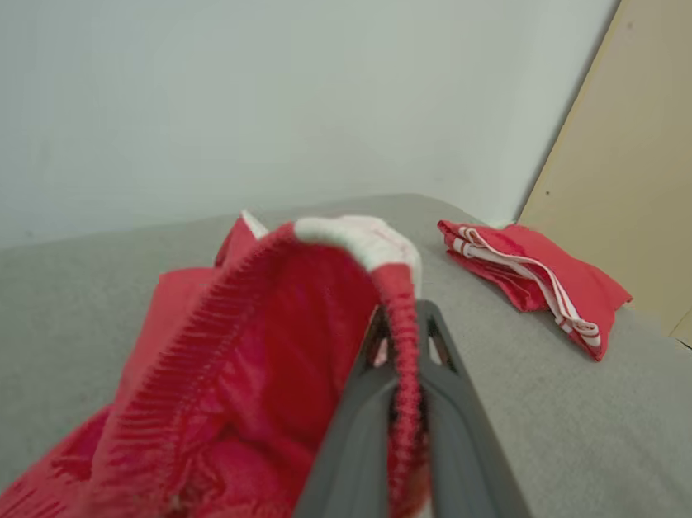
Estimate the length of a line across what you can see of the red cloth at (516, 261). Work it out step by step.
Physical size ≈ 18.0 cm
Edges: (456, 223), (612, 323)
Apparent size = √((612 - 456)² + (323 - 223)²) = 185 px
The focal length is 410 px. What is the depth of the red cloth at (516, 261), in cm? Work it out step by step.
Distance from the camera = focal length × physical size / apparent size = 410 × 18.0 / 185 = 39.9 cm
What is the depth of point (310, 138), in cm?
65.9
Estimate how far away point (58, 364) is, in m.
0.208
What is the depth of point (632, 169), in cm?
119.5
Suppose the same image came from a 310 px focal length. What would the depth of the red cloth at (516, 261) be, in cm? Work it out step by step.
Distance from the camera = focal length × physical size / apparent size = 310 × 18.0 / 185 = 30.2 cm
